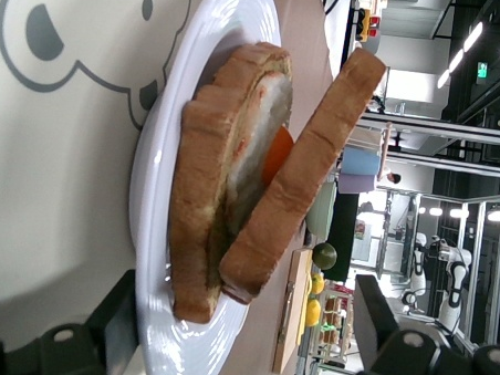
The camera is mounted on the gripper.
Question: Is the pointing axis of your fingers within 50 mm of the plate near [236, 14]?
Answer: no

Question: Is the pointing axis of your fingers within 30 mm of the slice near [250, 260]?
Answer: yes

Question: If the end effector travels 30 mm straight along where it's pointed, does it stop short of the plate near [236, 14]?
Answer: yes

Question: The slice near [250, 260] is how far from the camera? Measure in mm.
Answer: Estimated at 167 mm.

